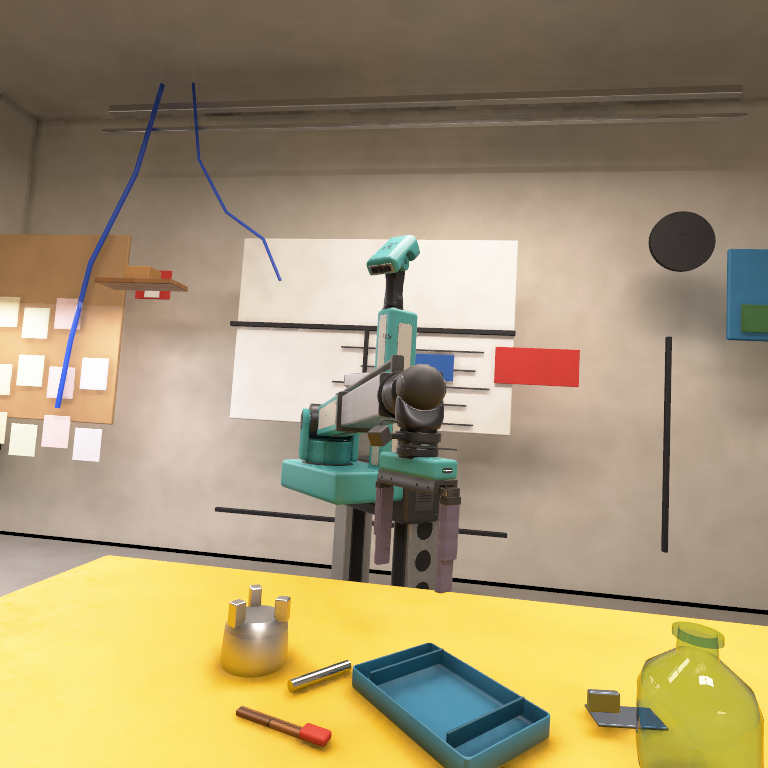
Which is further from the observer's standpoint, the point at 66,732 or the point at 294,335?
the point at 294,335

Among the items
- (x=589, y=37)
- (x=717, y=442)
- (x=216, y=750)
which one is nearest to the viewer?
(x=216, y=750)

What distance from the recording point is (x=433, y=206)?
12.821ft

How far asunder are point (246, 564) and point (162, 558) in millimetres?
650

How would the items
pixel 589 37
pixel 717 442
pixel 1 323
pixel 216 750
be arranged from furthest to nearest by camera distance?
pixel 1 323 > pixel 717 442 > pixel 589 37 > pixel 216 750

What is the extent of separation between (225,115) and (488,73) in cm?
224.3

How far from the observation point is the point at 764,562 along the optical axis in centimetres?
339.5

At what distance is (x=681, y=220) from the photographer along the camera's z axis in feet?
10.52

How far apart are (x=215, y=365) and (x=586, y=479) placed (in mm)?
3066

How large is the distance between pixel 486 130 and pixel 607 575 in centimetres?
353.6

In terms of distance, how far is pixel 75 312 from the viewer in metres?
3.63

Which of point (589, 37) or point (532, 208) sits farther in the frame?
point (532, 208)

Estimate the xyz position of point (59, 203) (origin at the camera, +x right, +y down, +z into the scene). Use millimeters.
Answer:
(-2923, -1626, 4374)

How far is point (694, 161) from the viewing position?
3.66m

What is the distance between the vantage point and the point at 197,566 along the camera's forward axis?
3.745 ft

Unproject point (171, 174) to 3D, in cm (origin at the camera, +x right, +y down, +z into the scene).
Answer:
(-185.8, -183.2, 424.5)

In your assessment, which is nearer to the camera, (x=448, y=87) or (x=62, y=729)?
(x=62, y=729)

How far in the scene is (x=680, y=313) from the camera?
3594mm

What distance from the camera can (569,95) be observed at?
132.11 inches

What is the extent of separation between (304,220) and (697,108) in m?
3.15

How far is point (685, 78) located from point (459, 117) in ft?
5.27

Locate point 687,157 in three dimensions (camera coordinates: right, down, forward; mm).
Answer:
(2295, -1713, 3672)

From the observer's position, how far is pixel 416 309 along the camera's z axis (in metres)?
3.42
